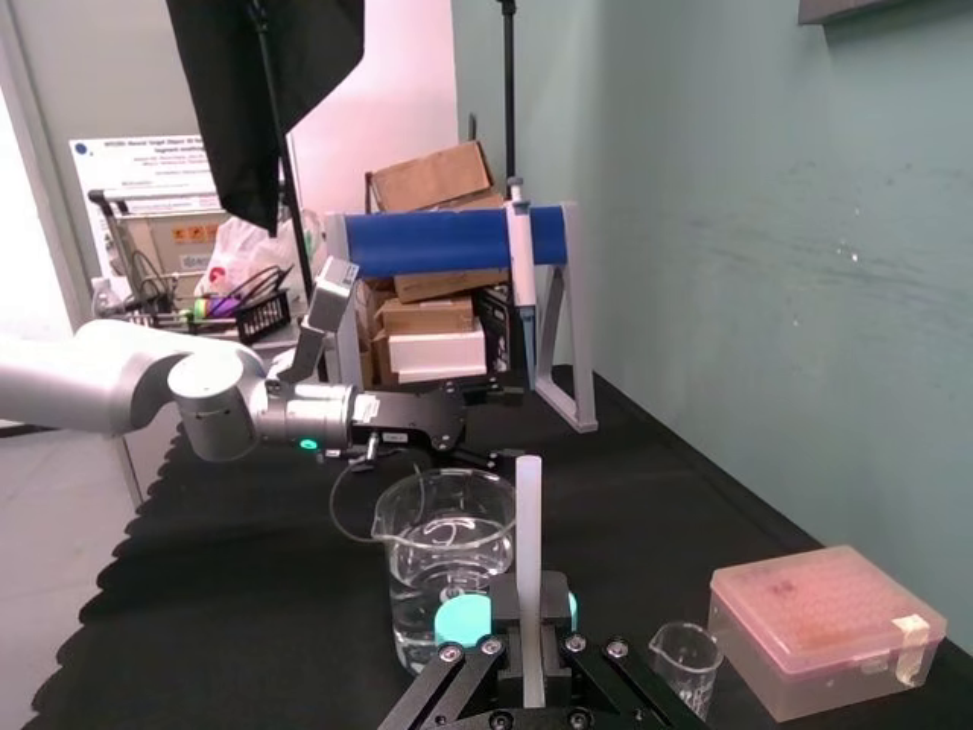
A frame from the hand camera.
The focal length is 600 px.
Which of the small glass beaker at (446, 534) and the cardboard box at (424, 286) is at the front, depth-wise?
the small glass beaker
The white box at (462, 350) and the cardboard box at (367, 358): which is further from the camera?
the cardboard box
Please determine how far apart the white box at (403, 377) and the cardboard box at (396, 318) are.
19.8 cm
